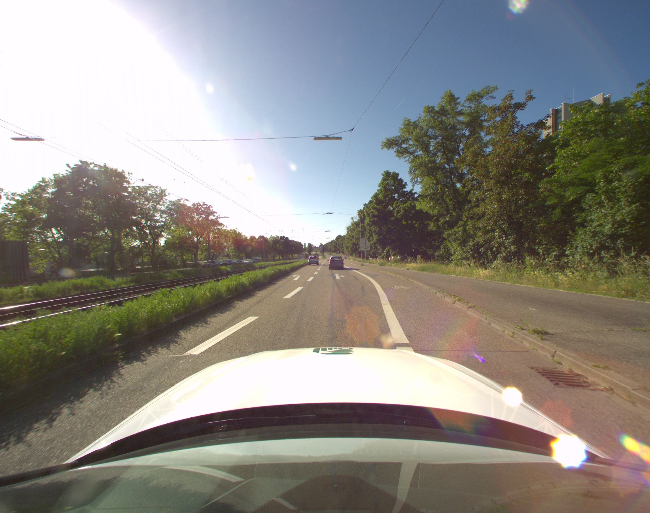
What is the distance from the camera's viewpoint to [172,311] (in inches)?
209

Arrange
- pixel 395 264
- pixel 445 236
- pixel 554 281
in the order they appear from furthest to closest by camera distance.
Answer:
pixel 395 264
pixel 445 236
pixel 554 281

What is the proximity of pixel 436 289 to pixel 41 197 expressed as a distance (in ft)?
160

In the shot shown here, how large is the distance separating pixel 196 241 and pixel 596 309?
2299 inches

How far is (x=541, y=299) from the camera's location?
6896 mm

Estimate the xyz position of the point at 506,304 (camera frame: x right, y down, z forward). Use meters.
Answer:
(4.81, 1.32, 6.61)

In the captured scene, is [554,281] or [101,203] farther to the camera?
[101,203]

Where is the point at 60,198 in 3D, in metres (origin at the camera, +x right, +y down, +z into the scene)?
(-32.18, -6.64, 29.07)

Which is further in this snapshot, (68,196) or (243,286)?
(68,196)

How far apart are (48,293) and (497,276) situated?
19.6 m

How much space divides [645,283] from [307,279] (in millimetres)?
13509

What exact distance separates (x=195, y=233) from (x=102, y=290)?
38113 mm

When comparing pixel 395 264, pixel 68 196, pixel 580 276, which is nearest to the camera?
pixel 580 276

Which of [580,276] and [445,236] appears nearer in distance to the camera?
[580,276]

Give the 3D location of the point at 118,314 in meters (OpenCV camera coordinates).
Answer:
(-4.05, 1.13, 4.67)

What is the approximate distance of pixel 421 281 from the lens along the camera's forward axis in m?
12.6

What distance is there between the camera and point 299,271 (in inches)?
937

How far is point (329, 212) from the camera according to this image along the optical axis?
129 feet

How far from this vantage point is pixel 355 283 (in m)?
13.1

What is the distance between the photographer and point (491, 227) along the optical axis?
51.3ft

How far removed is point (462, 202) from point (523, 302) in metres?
28.9

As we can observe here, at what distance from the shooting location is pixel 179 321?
5563mm

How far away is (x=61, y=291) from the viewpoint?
10.8 metres
